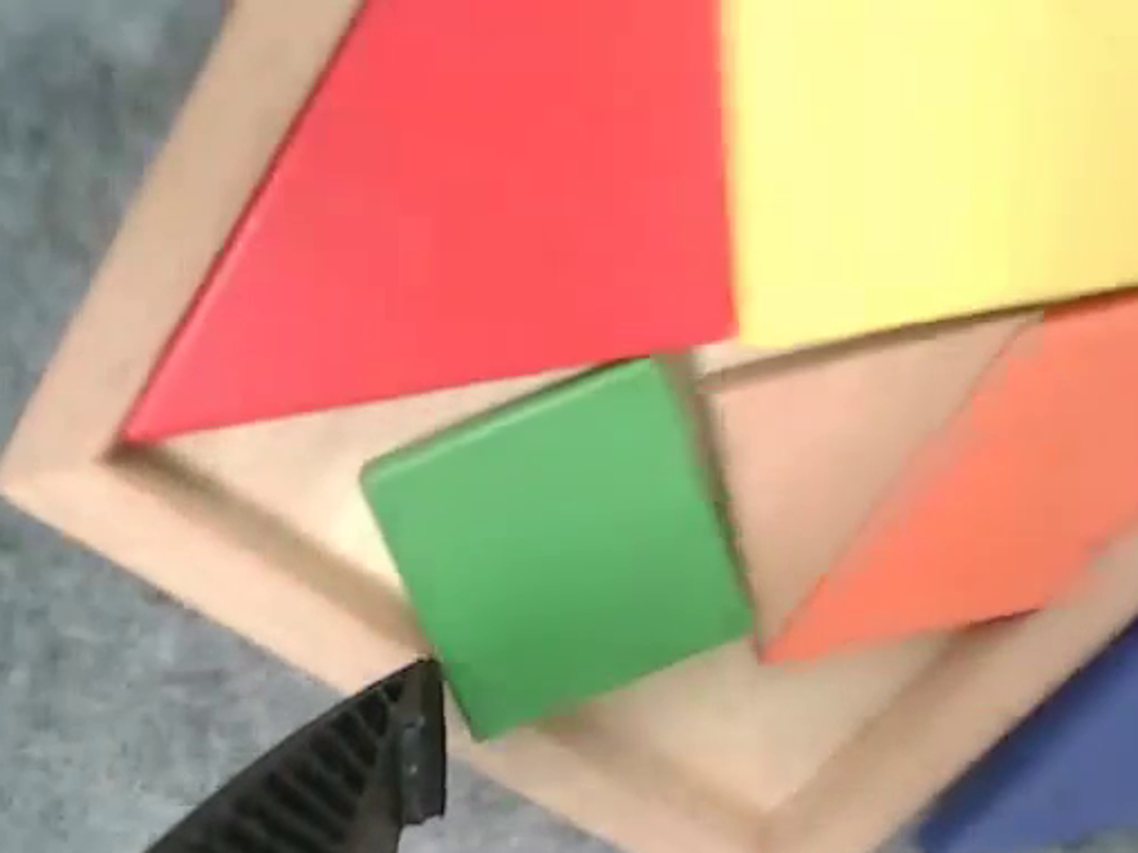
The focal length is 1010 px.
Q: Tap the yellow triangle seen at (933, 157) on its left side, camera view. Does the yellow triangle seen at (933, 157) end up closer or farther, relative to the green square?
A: Farther
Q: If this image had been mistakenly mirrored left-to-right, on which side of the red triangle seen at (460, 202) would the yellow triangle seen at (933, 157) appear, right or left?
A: Left
